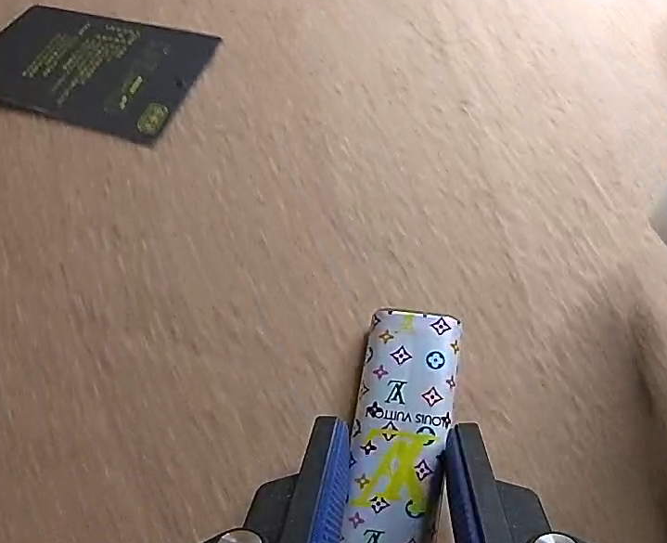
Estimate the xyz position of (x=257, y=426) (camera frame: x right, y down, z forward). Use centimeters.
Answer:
(-1.9, 3.7, 13.4)

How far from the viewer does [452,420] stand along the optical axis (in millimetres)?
138

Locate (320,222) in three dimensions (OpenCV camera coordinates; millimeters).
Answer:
(-4, -14, 160)

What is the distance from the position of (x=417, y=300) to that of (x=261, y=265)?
4.3 centimetres

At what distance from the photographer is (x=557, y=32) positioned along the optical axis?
0.210 m

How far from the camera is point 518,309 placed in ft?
0.501

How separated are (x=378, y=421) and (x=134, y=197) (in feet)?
0.308

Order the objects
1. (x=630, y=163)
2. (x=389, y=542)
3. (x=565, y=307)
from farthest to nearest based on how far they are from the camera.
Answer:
(x=630, y=163)
(x=565, y=307)
(x=389, y=542)

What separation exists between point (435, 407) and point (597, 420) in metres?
0.051

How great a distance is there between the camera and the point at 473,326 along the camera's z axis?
0.150m

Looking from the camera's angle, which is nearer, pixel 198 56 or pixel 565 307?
pixel 565 307

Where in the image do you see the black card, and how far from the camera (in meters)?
(85, 71), 0.177 meters

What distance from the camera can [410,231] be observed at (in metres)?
0.161

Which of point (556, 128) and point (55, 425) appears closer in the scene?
point (55, 425)

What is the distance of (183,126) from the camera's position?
171 mm

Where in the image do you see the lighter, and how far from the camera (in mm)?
(405, 443), 122 mm

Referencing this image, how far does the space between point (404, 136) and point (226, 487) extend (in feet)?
0.379

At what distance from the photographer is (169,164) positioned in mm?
165

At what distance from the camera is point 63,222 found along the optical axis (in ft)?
0.504
